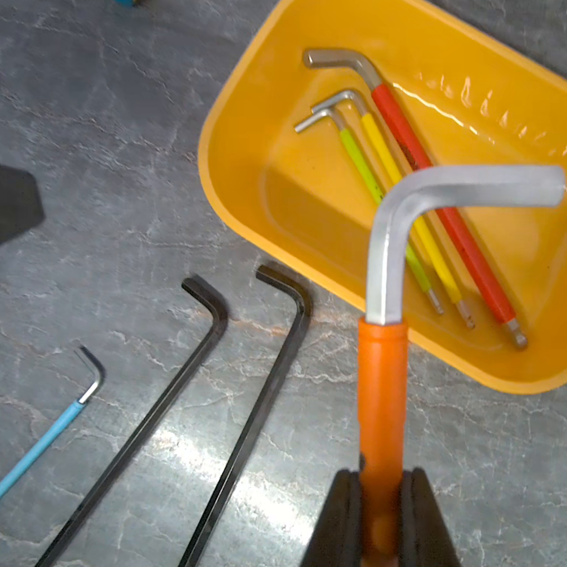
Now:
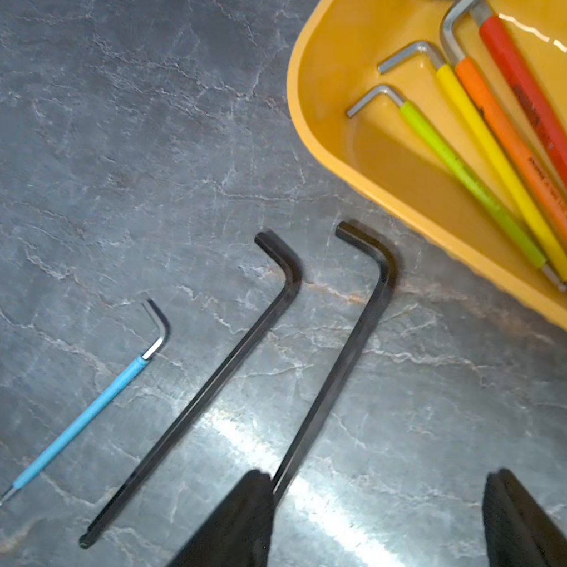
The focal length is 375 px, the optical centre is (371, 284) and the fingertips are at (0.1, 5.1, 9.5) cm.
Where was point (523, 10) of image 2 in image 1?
[406, 79]
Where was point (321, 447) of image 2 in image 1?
[254, 463]
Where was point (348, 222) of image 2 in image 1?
[266, 264]
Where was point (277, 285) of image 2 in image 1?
[206, 324]
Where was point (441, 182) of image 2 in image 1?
[345, 227]
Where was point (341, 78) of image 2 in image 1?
[253, 140]
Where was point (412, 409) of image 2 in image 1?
[331, 422]
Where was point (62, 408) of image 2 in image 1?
out of view
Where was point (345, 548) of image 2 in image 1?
[280, 546]
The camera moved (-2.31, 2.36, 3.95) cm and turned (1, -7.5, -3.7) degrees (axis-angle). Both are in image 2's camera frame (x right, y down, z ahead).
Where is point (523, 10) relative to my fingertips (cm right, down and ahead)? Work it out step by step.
Same point in image 1: (406, 79)
Lens distortion: small
Corrected for the turn = (406, 79) rotated by (-1, 7.5, 3.7) degrees = (469, 87)
Shift in y = 87 - 10 = 77 px
Pixels from centre = 87 - 284 = -197 px
Depth = (focal length * move down - pixels from centre * move ahead) / shift = (375 * 2.36 - (-197) * 3.95) / 77 = (885 - (-778.15)) / 77 = 1663.15 / 77 = 21.6 cm
Right of the camera: about 8.8 cm
Down from the camera: about -14.7 cm
Offset = (right, down, depth) - fingertips = (8.8, -14.7, 21.6) - (0.1, 5.1, 9.5) = (8.7, -19.8, 12.1) cm
Would the fingertips close on that exact spot? no
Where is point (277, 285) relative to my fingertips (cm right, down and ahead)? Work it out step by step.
Same point in image 1: (206, 324)
Lens distortion: small, but non-square pixels can throw off triangulation
Depth by eye: about 23.3 cm
Right of the camera = (x - centre x) * depth / focal length = (277 - 371) * 23.3 / 375 = -5.8 cm
Down from the camera = (y - centre y) * depth / focal length = (285 - 284) * 23.3 / 375 = 0.1 cm
Offset = (right, down, depth) - fingertips = (-5.8, 0.1, 23.3) - (0.1, 5.1, 9.5) = (-5.9, -5.0, 13.8) cm
Would the fingertips close on that exact spot? no
